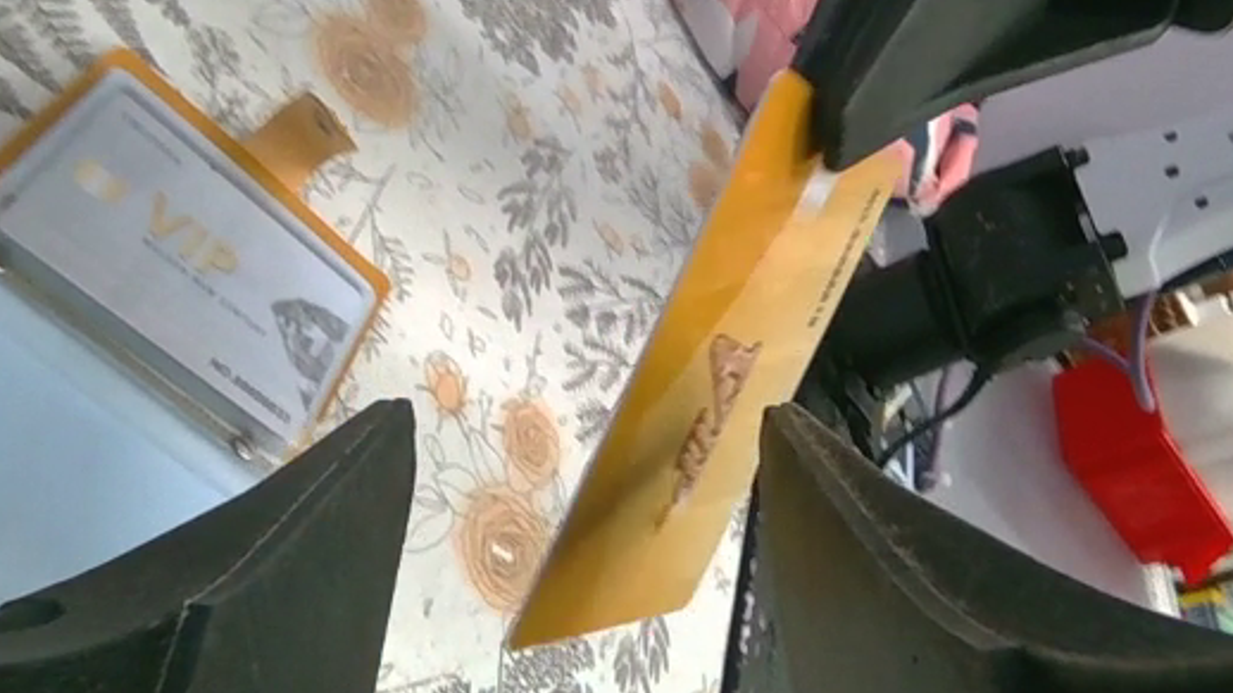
Query: how far is the card holder seen at column 5, row 415 from the gold card seen at column 784, row 239 in real life
[inches] No need to be exact. Number only.
Result: 7
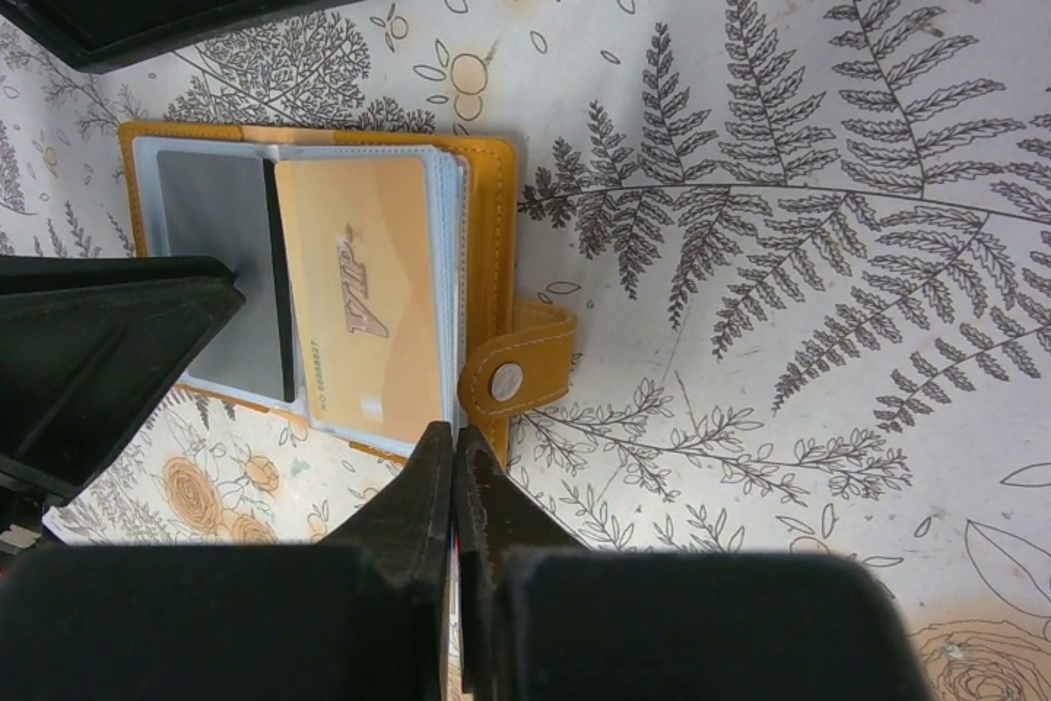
Query: how far is the card holder seen at column 502, row 397 from the tan credit card seen at column 352, row 200 in real life
[inches] No need to be exact. Number only.
Result: 3
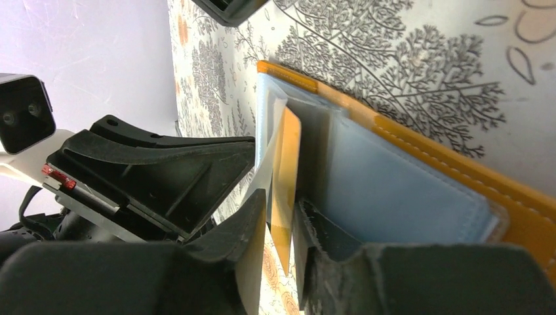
Query: how far is the tan credit card seen at column 288, row 132 from the stitched orange-tan cover seen at column 530, row 206 in real life
[inches] No need to be exact. Number only.
Result: 3
